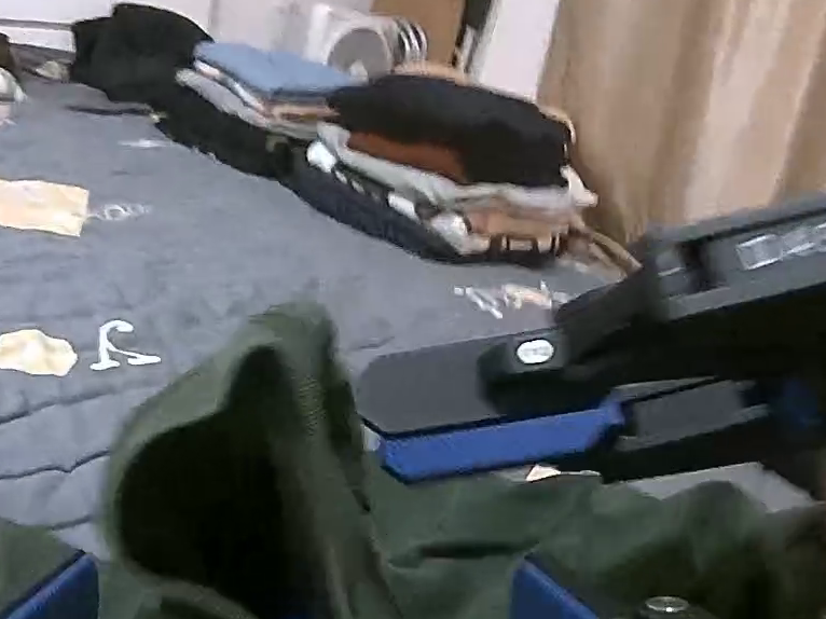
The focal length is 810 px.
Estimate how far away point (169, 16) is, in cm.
160.8
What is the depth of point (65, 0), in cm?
161.2
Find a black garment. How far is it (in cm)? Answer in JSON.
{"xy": [507, 143], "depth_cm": 94.6}
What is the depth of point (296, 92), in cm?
115.0
